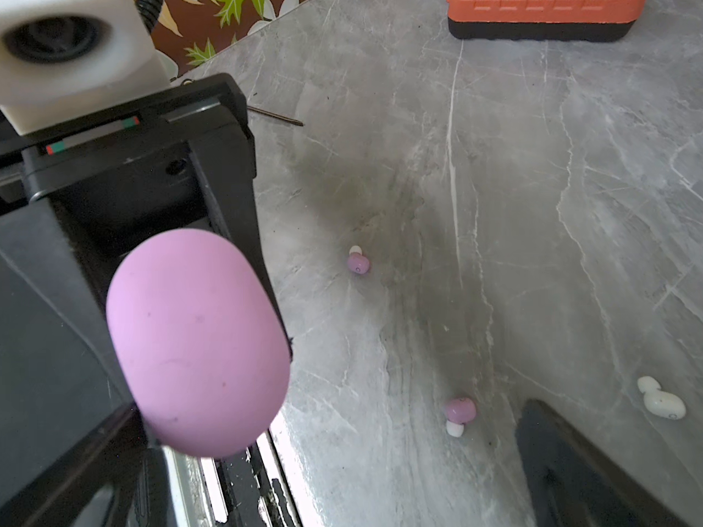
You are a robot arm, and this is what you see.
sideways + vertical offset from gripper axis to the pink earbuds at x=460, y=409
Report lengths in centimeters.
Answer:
10.1 centimetres right / 15.7 centimetres down
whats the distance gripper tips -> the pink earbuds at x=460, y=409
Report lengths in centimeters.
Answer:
22.2 centimetres
